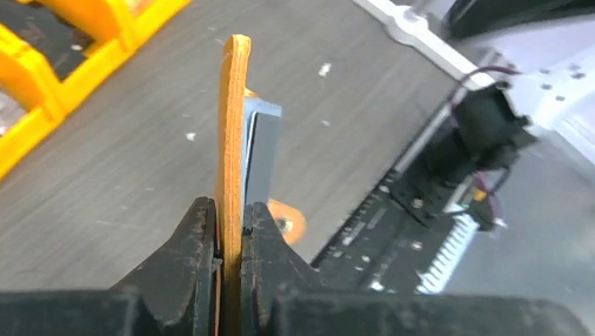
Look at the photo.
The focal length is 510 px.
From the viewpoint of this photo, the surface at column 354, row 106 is 700 millimetres away.
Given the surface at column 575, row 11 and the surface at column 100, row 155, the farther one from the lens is the surface at column 100, row 155.
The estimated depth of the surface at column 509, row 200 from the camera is 742 millimetres.
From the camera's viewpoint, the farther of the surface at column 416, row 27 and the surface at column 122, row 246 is the surface at column 416, row 27.
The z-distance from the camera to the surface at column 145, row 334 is 40 millimetres.
